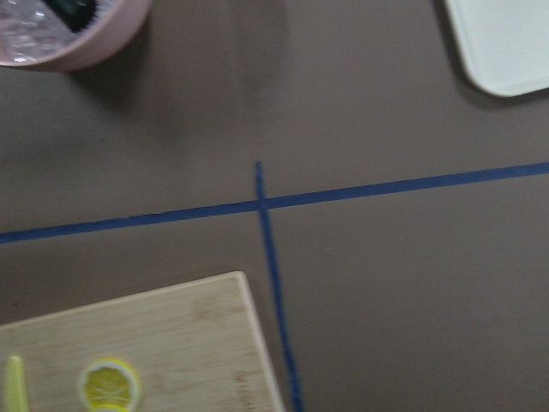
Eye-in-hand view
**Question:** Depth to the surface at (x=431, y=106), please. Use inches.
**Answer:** I'd say 14.1 in.

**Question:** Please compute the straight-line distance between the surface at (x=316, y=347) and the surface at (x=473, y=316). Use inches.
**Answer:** Around 5.7 in, point to point.

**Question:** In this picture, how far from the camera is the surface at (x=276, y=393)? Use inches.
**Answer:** Looks like 14.3 in.

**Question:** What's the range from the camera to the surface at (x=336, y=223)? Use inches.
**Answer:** Somewhere near 14.5 in.

